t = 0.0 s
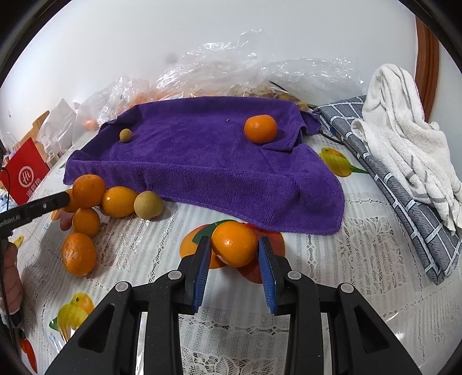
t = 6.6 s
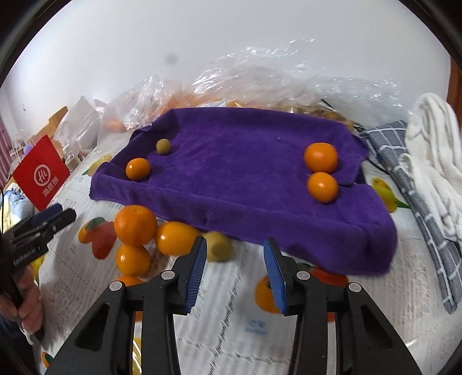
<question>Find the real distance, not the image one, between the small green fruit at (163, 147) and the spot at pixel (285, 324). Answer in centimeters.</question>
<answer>27.1</answer>
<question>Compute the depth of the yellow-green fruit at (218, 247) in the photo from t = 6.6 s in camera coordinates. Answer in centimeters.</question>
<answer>14.1</answer>
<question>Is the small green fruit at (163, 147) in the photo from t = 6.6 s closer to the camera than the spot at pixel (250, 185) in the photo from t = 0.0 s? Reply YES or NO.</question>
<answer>NO.</answer>
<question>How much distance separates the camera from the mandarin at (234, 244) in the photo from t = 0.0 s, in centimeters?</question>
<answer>10.8</answer>
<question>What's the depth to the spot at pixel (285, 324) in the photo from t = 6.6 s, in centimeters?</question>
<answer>10.8</answer>
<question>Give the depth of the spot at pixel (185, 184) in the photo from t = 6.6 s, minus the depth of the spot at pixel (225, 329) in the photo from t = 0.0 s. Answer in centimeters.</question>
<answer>11.8</answer>
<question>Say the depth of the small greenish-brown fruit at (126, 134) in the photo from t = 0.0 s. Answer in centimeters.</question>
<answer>25.1</answer>
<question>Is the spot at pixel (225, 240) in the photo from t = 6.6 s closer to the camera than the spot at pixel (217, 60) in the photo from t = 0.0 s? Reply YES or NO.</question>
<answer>YES.</answer>
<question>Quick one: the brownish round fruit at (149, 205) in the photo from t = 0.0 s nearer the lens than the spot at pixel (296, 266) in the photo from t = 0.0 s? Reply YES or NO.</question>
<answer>NO.</answer>
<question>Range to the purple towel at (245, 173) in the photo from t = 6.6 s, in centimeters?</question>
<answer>21.6</answer>
